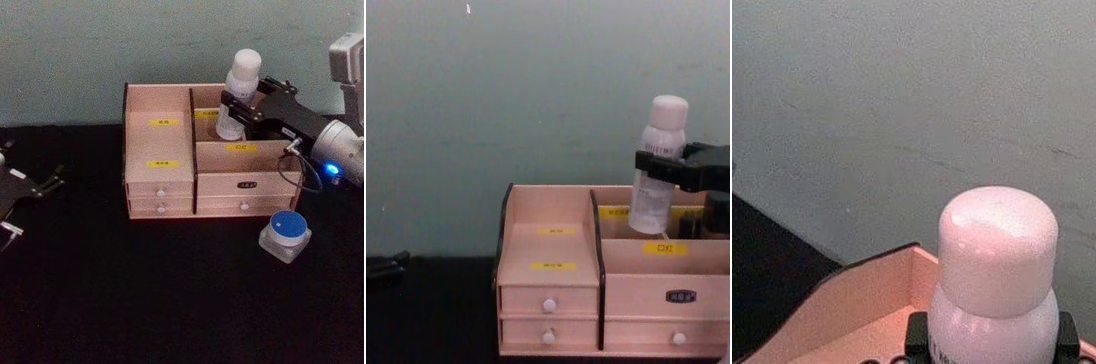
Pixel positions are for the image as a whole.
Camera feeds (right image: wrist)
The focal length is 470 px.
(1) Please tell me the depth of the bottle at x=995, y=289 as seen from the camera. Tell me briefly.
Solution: From the viewpoint of this photo, the bottle at x=995, y=289 is 11.9 cm away.
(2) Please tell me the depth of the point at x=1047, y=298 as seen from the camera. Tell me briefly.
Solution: From the viewpoint of this photo, the point at x=1047, y=298 is 13.2 cm away.
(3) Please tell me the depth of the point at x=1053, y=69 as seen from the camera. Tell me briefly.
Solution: From the viewpoint of this photo, the point at x=1053, y=69 is 34.0 cm away.
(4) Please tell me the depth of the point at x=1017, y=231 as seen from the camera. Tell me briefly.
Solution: From the viewpoint of this photo, the point at x=1017, y=231 is 11.6 cm away.
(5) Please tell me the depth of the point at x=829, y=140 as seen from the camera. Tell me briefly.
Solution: From the viewpoint of this photo, the point at x=829, y=140 is 58.4 cm away.
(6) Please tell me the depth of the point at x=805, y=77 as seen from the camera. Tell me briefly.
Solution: From the viewpoint of this photo, the point at x=805, y=77 is 59.3 cm away.
